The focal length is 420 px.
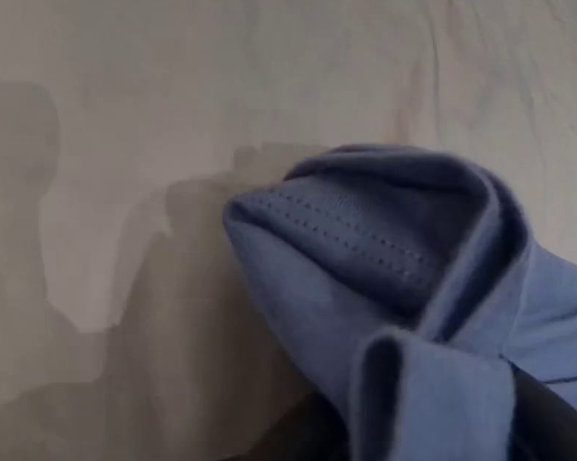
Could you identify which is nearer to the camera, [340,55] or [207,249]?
[207,249]

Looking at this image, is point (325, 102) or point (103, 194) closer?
point (103, 194)

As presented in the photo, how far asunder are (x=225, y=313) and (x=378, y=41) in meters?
0.096

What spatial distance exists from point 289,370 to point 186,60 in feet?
0.247

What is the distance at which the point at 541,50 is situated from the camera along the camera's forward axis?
200 millimetres

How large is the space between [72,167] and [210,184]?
3.1 centimetres

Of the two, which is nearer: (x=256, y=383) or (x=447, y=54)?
(x=256, y=383)

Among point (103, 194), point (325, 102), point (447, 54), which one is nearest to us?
point (103, 194)

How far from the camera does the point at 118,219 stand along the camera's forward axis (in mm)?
85

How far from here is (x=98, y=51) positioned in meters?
0.083

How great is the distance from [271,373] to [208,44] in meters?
0.078

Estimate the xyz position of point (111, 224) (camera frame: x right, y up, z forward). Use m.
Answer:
(-0.036, 0.000, 0.084)

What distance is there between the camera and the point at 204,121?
9.5 centimetres

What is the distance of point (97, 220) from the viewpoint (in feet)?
0.270

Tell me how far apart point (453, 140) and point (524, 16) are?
0.129 metres

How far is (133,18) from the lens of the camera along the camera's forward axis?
88 millimetres

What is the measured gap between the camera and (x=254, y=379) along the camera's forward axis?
0.310 ft

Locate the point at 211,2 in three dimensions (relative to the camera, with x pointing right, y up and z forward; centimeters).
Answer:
(-2.3, 5.6, 9.8)

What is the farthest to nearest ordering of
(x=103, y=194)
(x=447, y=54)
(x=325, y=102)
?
(x=447, y=54)
(x=325, y=102)
(x=103, y=194)

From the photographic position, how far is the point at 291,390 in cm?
9.8

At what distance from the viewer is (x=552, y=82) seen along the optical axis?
203 millimetres

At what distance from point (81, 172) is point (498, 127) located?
0.515 feet

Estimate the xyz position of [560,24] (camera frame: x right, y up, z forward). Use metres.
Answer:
(0.187, 0.147, 0.229)
